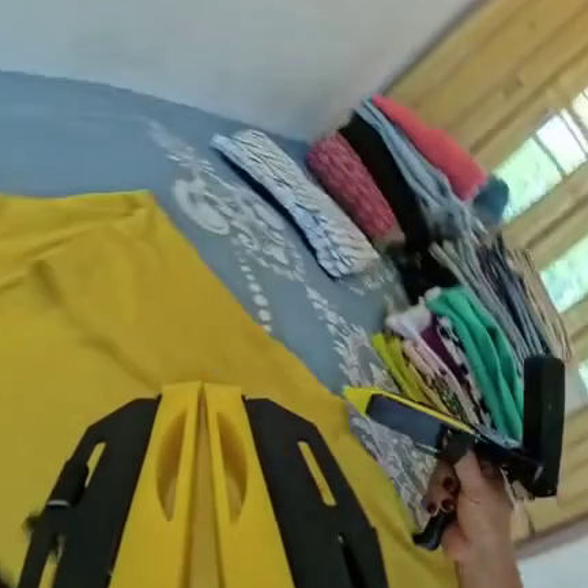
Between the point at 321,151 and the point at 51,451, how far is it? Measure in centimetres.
143.3
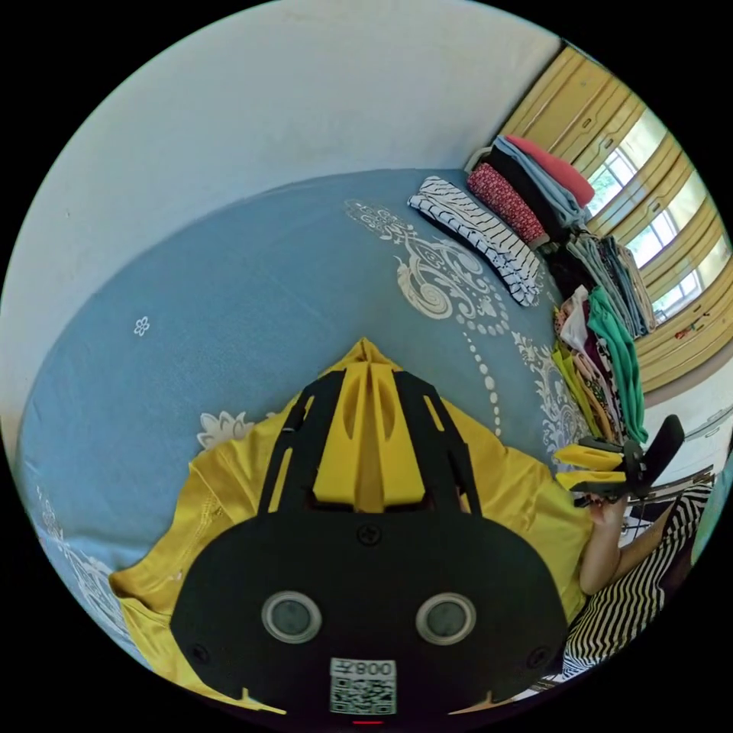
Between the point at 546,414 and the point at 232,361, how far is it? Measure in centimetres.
60.4
